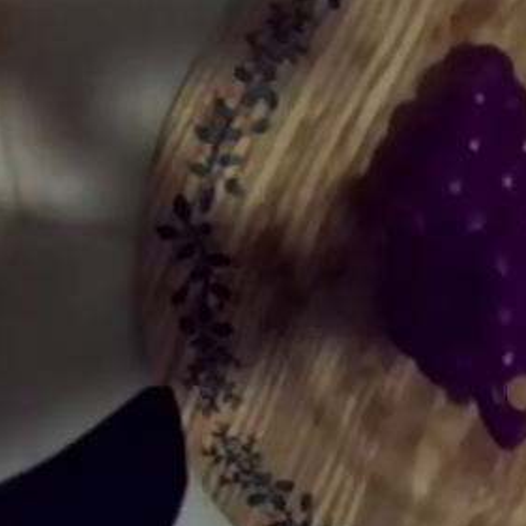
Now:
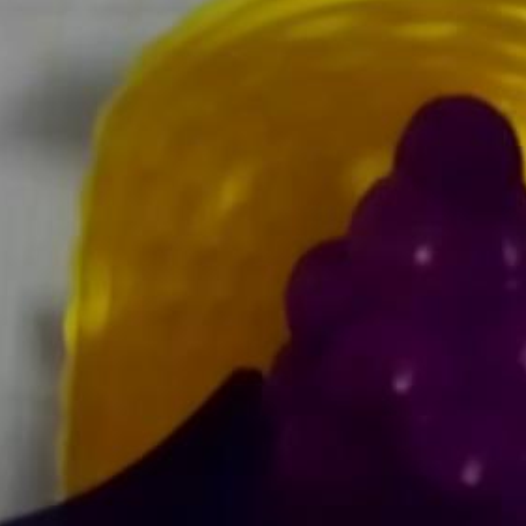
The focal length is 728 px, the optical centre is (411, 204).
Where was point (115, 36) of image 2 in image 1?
out of view
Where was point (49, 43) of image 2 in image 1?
out of view
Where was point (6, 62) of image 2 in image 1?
out of view
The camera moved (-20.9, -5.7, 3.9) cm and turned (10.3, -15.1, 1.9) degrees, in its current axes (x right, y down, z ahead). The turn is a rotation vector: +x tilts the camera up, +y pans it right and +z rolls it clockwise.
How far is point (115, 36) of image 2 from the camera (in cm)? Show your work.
Same point in image 1: out of view, so can't triangulate
Depth by eye ≈ 28.8 cm
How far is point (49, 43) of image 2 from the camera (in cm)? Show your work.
Same point in image 1: out of view, so can't triangulate
Depth by eye ≈ 29.2 cm
